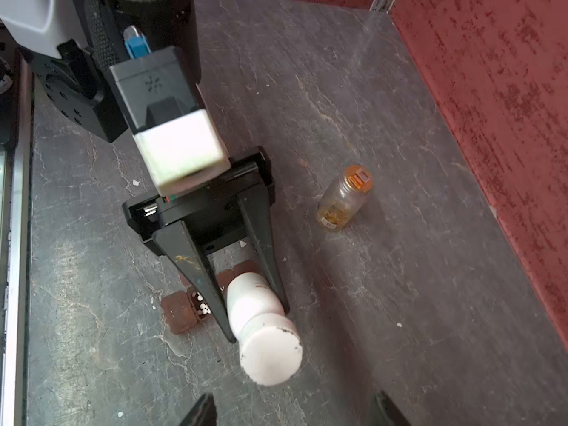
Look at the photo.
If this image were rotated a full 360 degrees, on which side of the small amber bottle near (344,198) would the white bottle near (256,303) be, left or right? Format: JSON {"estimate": "left"}
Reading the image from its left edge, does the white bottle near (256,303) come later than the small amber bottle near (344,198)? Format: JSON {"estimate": "no"}
